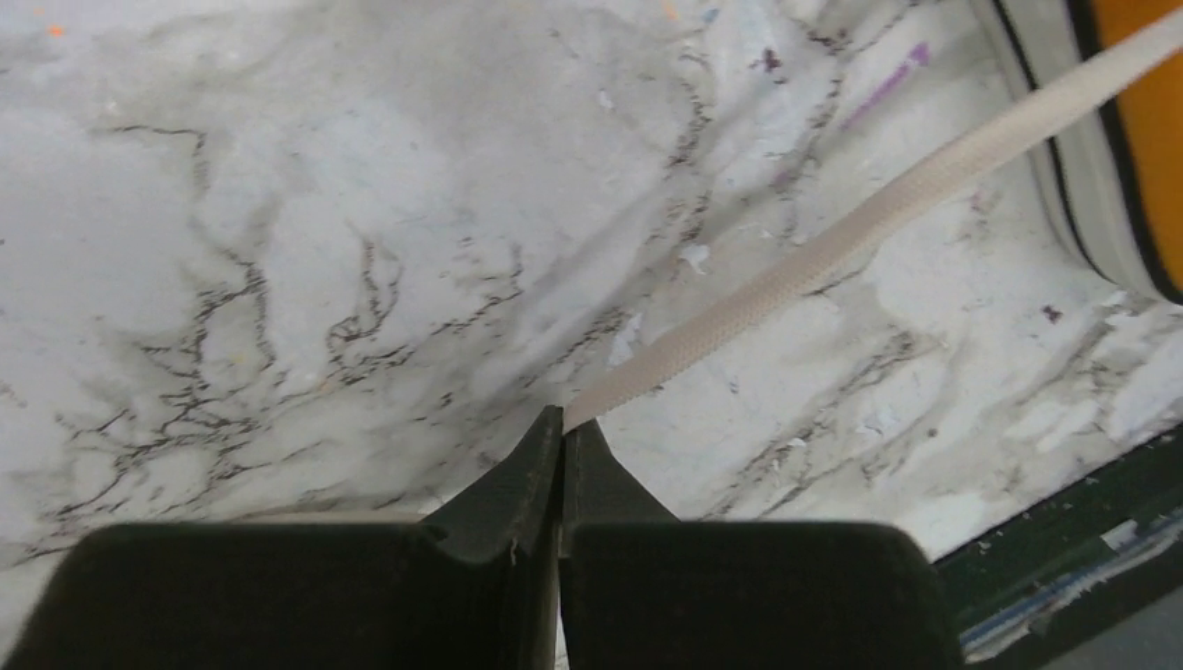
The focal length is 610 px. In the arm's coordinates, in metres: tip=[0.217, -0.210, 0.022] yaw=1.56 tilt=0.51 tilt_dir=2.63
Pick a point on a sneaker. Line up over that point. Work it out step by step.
Sneaker: pixel (1106, 166)
Where the gripper would land: (557, 395)
Offset right in the image: about 0.130 m
Offset up in the image: about 0.057 m
Image right, in the arm's axes = (cos(yaw), sin(yaw)) = (cos(1.56), sin(1.56)) = (0.011, 1.000)
Image up, in the arm's axes = (-sin(yaw), cos(yaw)) = (-1.000, 0.011)
Move = offset right * image right + offset up * image up = 0.130 * (0.011, 1.000) + 0.057 * (-1.000, 0.011) = (-0.056, 0.131) m
Target = tip + move = (0.217, -0.210) + (-0.056, 0.131) = (0.161, -0.079) m
Distance to move = sqrt((-0.056)^2 + 0.131^2) = 0.142 m
Lined up already (within 0.02 m)? 0.142 >= 0.02, so no
